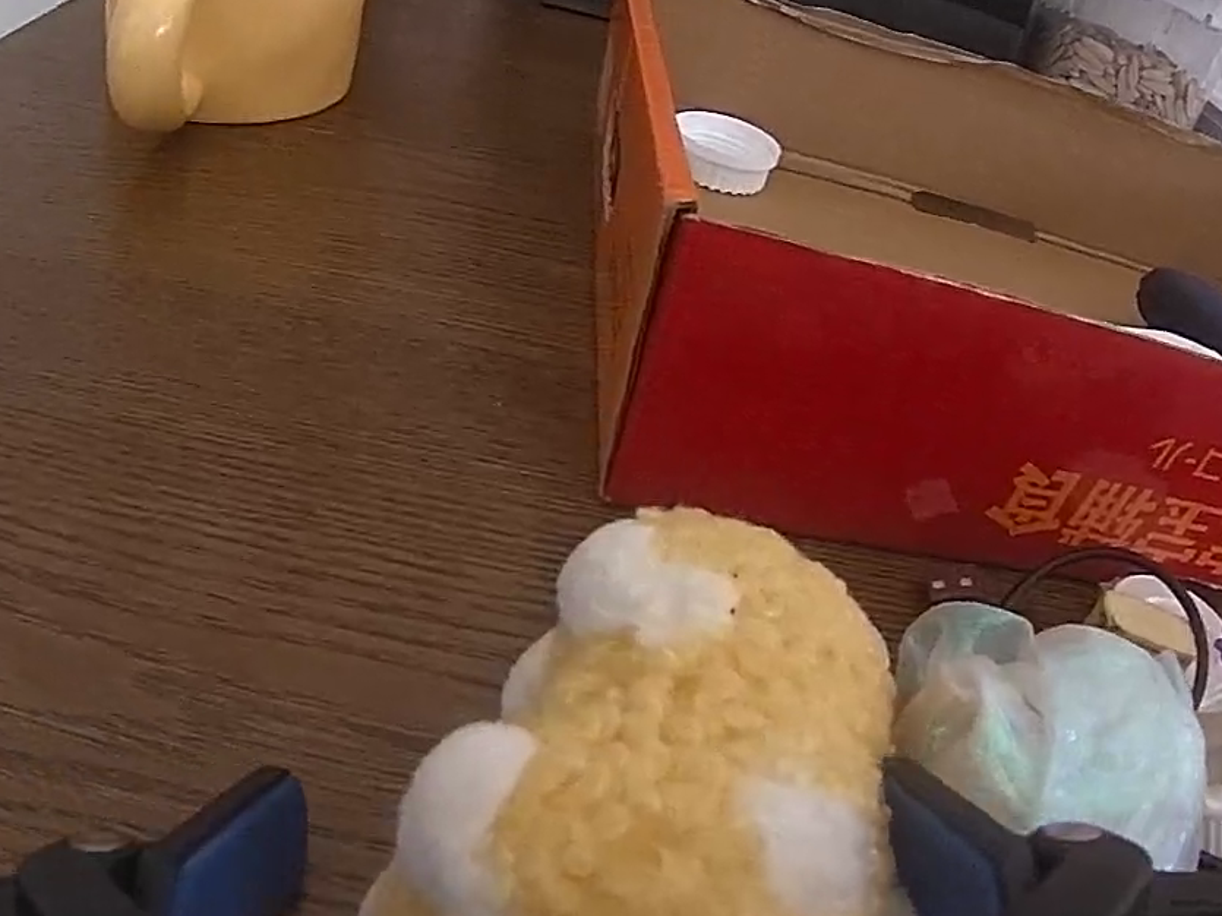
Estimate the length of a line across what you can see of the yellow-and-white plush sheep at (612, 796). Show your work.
Physical span ≈ 5.5 cm
Opposite edges: (405, 793), (883, 800)
Span in the image = √((883 - 405)² + (800 - 793)²) = 478 px
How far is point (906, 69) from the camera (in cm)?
38.0
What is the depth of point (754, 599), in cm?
13.8
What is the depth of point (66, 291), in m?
0.257
